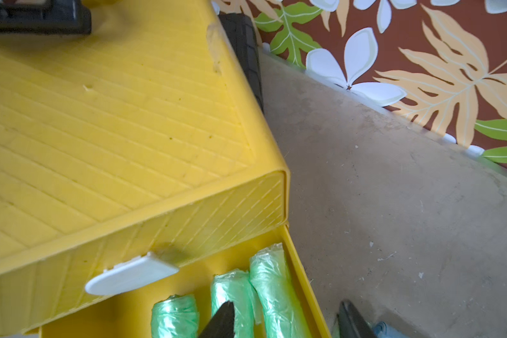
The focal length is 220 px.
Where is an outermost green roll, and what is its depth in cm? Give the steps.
Position in the image: (280, 298)
Opposite edges: (264, 322), (303, 312)
Size in the image = sqrt((303 - 264)^2 + (322 - 312)^2) = 40 px
Actual size ≈ 3.3 cm
Distance from the camera = focal length * actual size / size in the image = 220 * 3.3 / 40 = 18.1 cm
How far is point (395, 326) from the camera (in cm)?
26.6
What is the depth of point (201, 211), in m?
0.105
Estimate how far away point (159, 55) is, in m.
0.145
